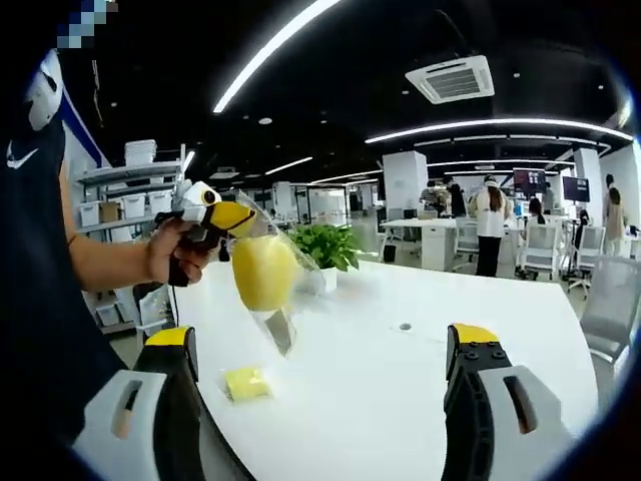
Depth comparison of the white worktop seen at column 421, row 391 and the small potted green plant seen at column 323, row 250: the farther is the small potted green plant.
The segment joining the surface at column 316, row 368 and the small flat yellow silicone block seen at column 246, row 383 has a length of 18.5 cm.
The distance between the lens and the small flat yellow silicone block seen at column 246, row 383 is 36.6 cm.
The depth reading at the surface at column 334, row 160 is 552.8 cm.
